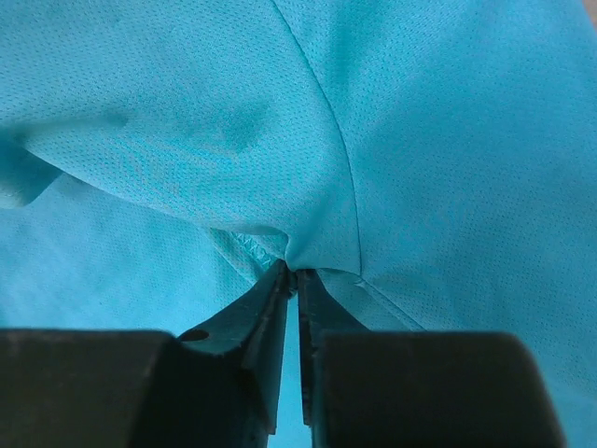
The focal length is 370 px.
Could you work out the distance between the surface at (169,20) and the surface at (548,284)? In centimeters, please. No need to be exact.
Approx. 15 cm.
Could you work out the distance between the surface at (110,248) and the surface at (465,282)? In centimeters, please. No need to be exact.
Approx. 15 cm.
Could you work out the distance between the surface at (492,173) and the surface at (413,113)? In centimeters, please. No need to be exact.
Approx. 3 cm.
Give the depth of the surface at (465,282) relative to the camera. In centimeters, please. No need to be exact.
Approx. 13 cm.
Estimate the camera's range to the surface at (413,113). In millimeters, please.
Approx. 114 mm.
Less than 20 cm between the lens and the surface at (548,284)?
Yes.
